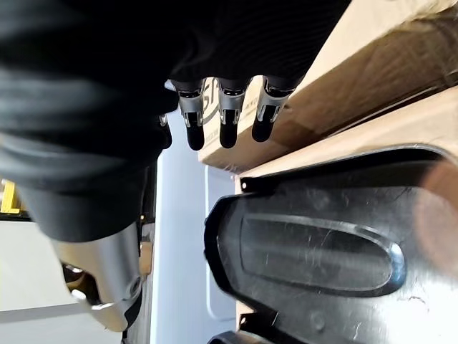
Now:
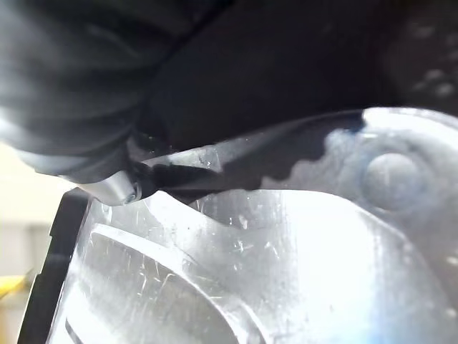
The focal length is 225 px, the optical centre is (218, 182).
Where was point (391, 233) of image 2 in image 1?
out of view
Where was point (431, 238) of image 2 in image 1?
out of view
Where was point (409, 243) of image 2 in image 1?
out of view
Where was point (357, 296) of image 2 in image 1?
out of view
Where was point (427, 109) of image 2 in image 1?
out of view
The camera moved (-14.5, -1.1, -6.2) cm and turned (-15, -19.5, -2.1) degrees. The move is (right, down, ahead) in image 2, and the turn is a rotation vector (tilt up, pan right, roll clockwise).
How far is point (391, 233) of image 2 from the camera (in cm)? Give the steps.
Same point in image 1: out of view, so can't triangulate
Depth ≈ 6.8 cm
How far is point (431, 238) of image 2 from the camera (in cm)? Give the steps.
Same point in image 1: out of view, so can't triangulate
Depth ≈ 6.1 cm
